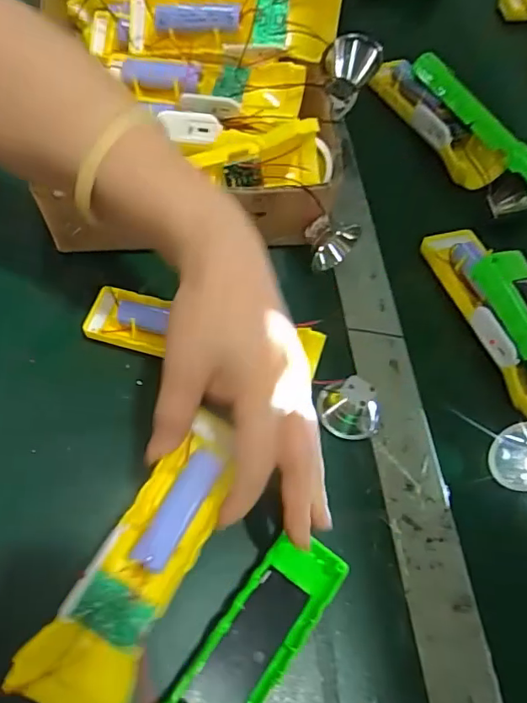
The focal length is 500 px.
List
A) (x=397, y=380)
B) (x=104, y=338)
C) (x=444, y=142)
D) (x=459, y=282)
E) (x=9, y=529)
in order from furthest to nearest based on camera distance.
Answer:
(x=444, y=142)
(x=459, y=282)
(x=397, y=380)
(x=104, y=338)
(x=9, y=529)

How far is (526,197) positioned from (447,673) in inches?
14.46

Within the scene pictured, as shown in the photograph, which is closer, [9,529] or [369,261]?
[9,529]

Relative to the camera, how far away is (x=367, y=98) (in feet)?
1.852

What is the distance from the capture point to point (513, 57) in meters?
0.668

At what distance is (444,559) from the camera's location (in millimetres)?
320

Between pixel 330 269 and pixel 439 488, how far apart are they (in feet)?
0.593

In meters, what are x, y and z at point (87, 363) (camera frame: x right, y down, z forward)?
(-0.129, 0.012, 0.349)

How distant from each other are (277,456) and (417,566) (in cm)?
13.9

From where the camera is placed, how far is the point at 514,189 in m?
0.481

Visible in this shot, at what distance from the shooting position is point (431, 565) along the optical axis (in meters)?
0.317

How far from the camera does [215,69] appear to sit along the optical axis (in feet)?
1.389

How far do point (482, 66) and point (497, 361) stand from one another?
44.1cm

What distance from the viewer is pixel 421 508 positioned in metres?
0.336

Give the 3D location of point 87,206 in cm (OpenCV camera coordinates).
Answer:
(-9.4, -7.2, 26.3)

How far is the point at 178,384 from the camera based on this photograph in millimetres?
246

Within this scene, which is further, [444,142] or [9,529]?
[444,142]

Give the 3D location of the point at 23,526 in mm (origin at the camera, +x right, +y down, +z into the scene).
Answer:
(-150, 111, 280)

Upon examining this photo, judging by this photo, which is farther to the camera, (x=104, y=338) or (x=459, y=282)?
(x=459, y=282)

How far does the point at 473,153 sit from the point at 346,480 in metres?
0.329

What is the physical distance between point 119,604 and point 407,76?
1.693 ft

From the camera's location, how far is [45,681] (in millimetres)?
207

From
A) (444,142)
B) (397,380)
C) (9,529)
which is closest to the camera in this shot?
(9,529)
